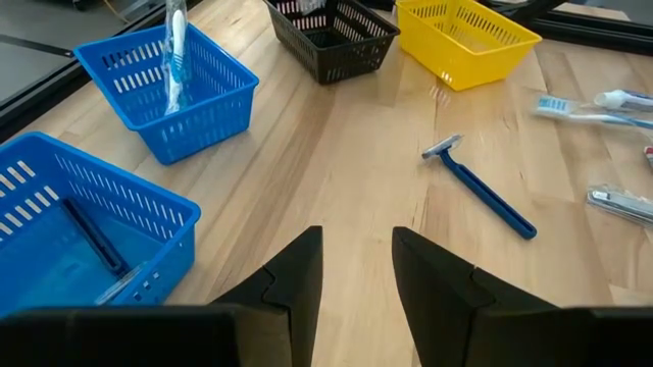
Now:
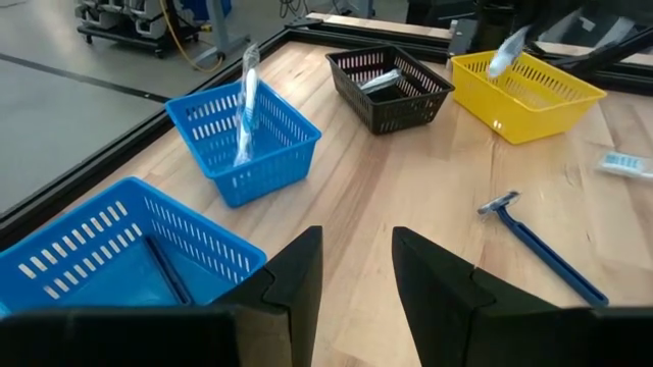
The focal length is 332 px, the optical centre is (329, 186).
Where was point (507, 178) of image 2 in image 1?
[450, 124]
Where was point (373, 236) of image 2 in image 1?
[319, 186]
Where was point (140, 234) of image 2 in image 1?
[56, 198]
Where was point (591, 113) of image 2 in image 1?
[527, 59]
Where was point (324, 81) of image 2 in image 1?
[265, 28]
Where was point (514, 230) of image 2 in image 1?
[456, 173]
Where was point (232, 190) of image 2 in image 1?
[162, 144]
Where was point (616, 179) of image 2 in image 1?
[548, 122]
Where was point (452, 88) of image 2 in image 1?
[398, 31]
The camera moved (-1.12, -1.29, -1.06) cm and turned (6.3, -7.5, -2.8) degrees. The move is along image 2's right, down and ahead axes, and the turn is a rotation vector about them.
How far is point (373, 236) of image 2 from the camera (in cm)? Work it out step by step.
In image 1: (319, 186)
Lens distortion: small
Corrected for the turn = (319, 186) rotated by (-6.3, 7.5, 2.8) degrees = (362, 223)
Parallax in y = 223 − 236 = -13 px
Pixels from centre = 223 − 186 = 37 px
Depth = (focal length × move down − pixels from centre × move ahead) / parallax = (332 × (-1.29) − 37 × (-1.06)) / (-13) = (-428.28 − (-39.22)) / (-13) = -389.06 / (-13) = 29.9 cm
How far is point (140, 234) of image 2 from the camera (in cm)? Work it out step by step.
In image 1: (56, 198)
Lens distortion: small
Corrected for the turn = (56, 198) rotated by (-6.3, 7.5, 2.8) degrees = (119, 221)
Parallax in x = 119 − 140 = -21 px
Pixels from centre = 119 − 329 = -210 px
Depth = (focal length × move right − pixels from centre × move ahead) / parallax = (332 × (-1.12) − (-210) × (-1.06)) / (-21) = (-371.84 − 222.6) / (-21) = -594.44 / (-21) = 28.3 cm
